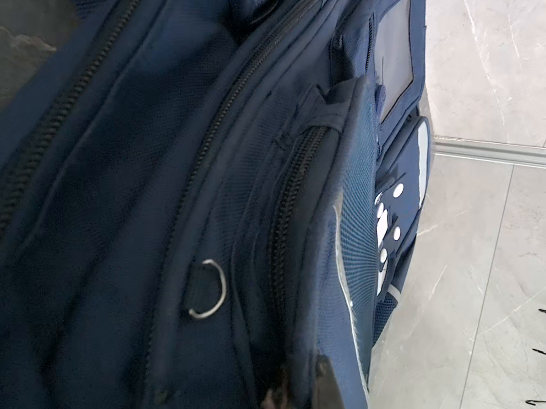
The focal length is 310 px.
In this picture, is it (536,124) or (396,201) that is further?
(536,124)

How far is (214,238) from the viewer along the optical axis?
0.095 m

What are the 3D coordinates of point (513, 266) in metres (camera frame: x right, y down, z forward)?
(0.545, 0.131, 0.640)

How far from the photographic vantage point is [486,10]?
1.362ft

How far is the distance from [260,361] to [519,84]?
662mm

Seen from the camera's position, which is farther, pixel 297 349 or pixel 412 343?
pixel 412 343

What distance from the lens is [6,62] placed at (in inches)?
4.65

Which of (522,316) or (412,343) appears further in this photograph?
(412,343)

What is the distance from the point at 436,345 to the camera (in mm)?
681

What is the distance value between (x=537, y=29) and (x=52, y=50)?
575mm

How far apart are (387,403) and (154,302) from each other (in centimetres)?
80.3

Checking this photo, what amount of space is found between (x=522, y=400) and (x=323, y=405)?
777 mm

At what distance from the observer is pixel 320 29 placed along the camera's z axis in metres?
0.137

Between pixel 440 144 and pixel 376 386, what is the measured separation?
596 mm

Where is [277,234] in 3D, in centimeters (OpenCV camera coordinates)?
(0.2, 0.9, 9.8)

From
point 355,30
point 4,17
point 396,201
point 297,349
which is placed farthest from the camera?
point 396,201

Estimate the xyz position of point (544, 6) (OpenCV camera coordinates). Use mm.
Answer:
(366, -249, 377)

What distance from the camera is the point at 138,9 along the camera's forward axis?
0.109 m

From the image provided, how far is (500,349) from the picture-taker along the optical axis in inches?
24.22

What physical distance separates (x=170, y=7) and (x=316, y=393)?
0.125 m

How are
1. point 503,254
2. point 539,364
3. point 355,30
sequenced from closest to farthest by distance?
point 355,30, point 539,364, point 503,254

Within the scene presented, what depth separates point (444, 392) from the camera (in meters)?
0.649

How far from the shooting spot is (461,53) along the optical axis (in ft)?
1.641
